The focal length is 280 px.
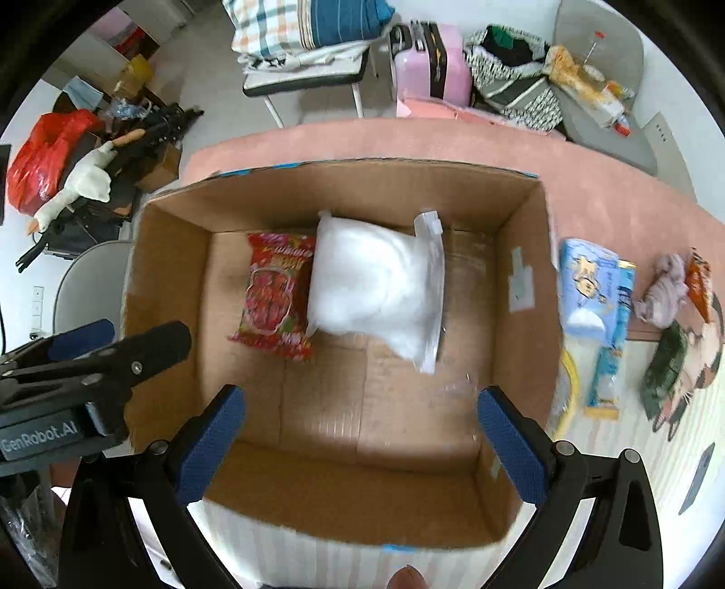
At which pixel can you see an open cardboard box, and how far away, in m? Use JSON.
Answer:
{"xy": [172, 253], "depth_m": 0.248}

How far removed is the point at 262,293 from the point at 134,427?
0.645ft

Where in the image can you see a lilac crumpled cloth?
[664,295]

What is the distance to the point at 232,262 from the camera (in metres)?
0.288

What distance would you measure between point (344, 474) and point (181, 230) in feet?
1.005

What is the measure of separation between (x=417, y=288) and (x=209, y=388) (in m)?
0.259

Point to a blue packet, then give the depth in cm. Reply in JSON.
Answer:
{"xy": [589, 290], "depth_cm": 19.7}

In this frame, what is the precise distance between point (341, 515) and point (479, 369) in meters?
0.175

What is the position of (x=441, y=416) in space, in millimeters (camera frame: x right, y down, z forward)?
(78, 103, 242)

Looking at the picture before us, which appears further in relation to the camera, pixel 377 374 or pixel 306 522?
pixel 377 374

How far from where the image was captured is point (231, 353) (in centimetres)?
28.3

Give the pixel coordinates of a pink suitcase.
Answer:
(431, 63)

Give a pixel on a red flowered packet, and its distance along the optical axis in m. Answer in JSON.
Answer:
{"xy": [277, 295], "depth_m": 0.240}

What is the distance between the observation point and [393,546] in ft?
0.446

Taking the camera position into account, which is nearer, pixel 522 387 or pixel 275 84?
pixel 522 387

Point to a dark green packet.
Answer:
(664, 367)

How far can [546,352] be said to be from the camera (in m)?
0.143

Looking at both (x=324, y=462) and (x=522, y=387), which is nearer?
(x=522, y=387)

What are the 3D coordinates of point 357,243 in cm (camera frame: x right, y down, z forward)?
(-0.1, -4.9, 20.9)

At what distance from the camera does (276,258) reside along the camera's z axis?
0.246m

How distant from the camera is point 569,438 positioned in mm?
217

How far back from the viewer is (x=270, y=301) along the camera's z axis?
0.241m

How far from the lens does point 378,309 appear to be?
205mm
